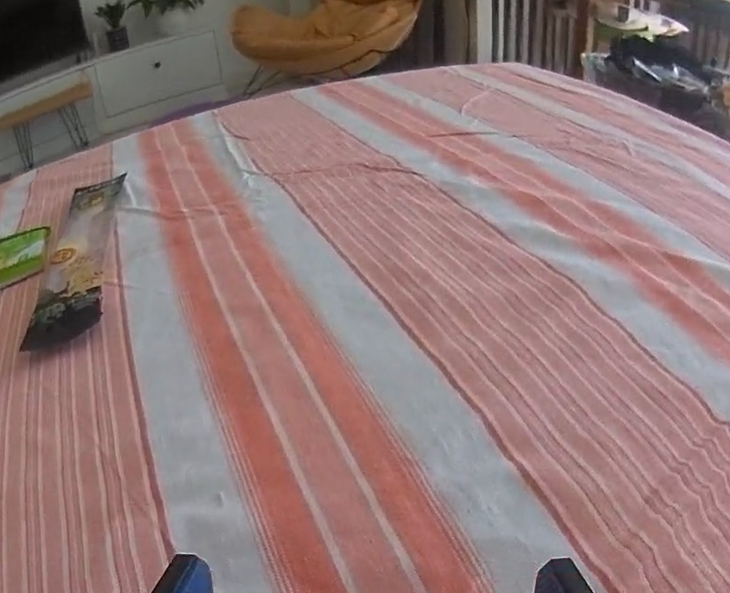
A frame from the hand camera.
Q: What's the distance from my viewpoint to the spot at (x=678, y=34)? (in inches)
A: 69.5 in.
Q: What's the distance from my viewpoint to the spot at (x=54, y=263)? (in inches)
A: 11.3 in.
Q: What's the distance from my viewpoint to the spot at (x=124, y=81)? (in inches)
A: 95.7 in.
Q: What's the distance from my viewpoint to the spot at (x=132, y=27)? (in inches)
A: 95.8 in.
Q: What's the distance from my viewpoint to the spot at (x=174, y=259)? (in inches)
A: 11.8 in.
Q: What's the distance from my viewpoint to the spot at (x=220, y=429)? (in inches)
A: 7.6 in.
